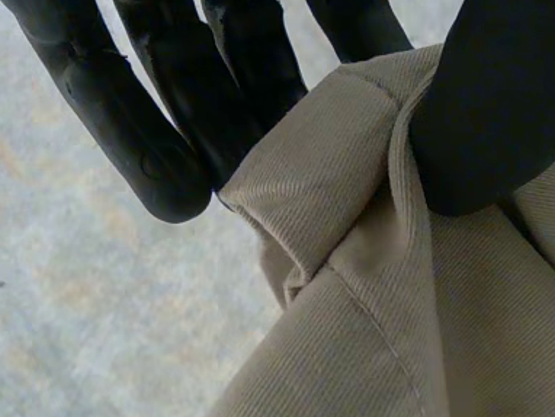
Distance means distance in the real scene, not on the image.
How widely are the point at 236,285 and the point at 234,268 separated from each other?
2.1 centimetres

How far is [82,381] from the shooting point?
26.20 inches

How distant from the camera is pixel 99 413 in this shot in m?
0.666

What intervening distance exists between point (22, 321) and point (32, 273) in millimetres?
55

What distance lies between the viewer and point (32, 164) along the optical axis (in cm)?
66.8

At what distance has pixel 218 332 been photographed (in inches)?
26.90

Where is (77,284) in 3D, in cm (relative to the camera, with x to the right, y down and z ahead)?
(-22.9, 8.7, 66.8)

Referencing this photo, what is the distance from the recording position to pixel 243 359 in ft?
2.248

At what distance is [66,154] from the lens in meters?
0.671

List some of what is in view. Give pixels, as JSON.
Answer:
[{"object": "tan garment", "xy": [545, 375]}]

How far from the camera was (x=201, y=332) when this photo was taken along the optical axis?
68.1 cm

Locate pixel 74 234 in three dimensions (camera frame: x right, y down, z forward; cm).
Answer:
(-23.2, 3.0, 66.9)

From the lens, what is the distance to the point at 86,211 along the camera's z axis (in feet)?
2.202

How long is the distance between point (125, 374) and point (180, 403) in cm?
7.3
